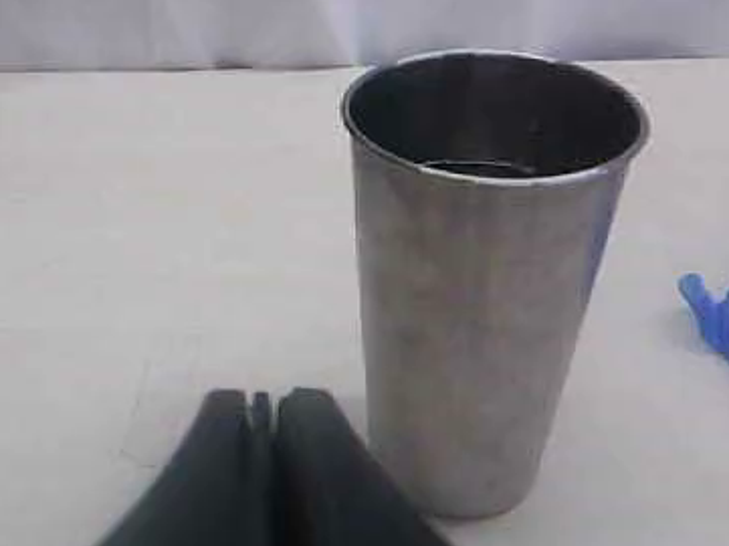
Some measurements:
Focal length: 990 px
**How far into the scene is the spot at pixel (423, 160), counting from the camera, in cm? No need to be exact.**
~35 cm.

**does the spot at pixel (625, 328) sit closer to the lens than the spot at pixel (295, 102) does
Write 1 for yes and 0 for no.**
1

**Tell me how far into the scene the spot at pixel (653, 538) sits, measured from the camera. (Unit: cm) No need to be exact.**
~35 cm.

